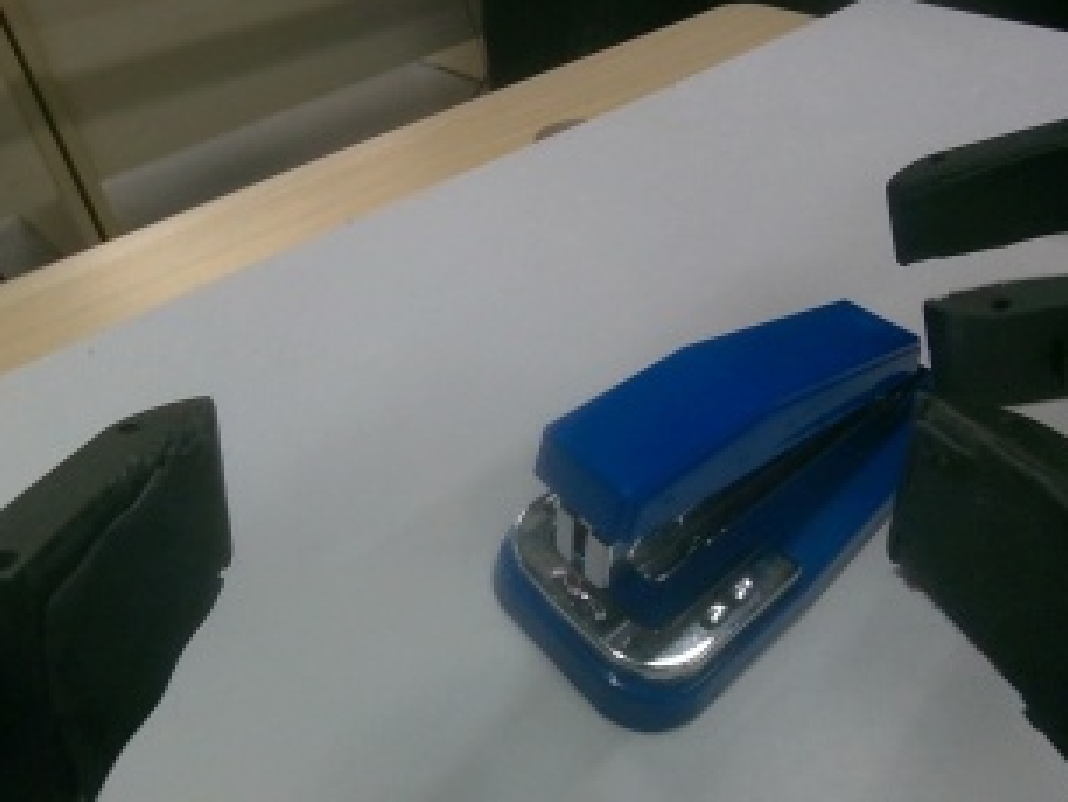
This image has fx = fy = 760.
<question>Can u tell how long the blue stapler at (x=716, y=471) is
[centimeters] Reply in plain English.</question>
<answer>Based on the photo, the length of the blue stapler at (x=716, y=471) is estimated at 11.6cm.</answer>
<question>Could you estimate how far the blue stapler at (x=716, y=471) is from the camera (centimeters)? Reply in plain English.</question>
<answer>By my estimate, the blue stapler at (x=716, y=471) is 14.4cm from the camera.</answer>
